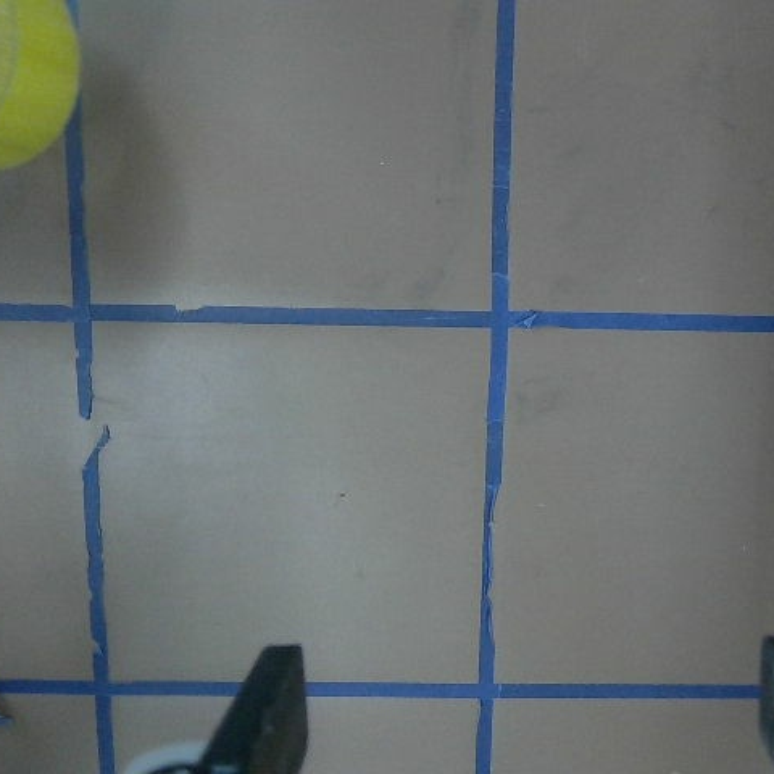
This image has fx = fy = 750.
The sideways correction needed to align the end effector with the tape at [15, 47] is 221 mm left.
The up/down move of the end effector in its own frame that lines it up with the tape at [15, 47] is 191 mm up.
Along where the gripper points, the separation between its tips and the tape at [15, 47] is 200 mm.
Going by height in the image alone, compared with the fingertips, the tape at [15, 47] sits higher.
